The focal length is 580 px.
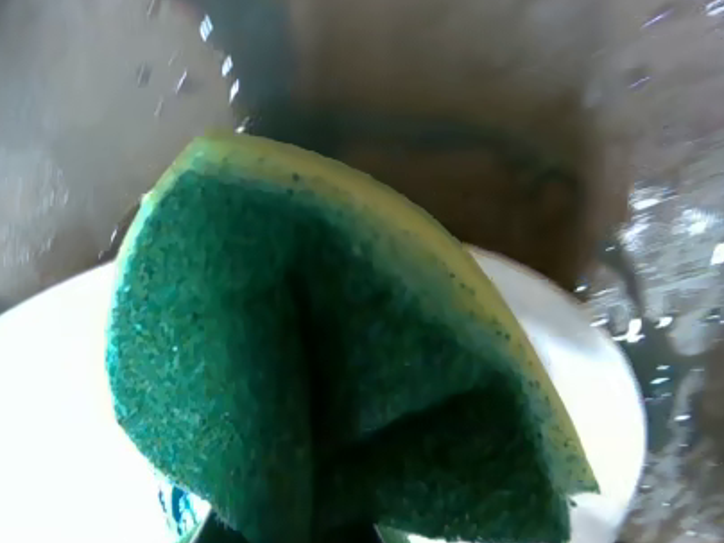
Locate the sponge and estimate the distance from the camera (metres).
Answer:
[309, 377], 0.072 metres

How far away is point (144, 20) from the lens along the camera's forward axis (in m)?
0.09

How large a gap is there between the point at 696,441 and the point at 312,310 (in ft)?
0.55

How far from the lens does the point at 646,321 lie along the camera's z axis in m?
0.16

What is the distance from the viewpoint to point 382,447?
0.241 ft

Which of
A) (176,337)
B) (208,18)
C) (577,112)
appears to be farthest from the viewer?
(577,112)

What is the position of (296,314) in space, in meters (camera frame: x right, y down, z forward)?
(-0.008, 0.006, 0.074)

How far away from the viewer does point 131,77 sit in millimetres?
95

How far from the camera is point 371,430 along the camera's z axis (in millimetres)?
73

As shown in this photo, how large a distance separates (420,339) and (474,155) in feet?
0.19

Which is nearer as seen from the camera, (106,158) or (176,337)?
(176,337)

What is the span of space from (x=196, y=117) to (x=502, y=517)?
0.08m

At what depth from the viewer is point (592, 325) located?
149 millimetres

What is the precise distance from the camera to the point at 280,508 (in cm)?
6.8

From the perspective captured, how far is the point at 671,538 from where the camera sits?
217mm

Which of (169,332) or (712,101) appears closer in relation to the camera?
(169,332)

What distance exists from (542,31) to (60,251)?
0.10 m

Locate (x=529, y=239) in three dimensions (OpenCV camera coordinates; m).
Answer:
(0.037, -0.007, 0.134)
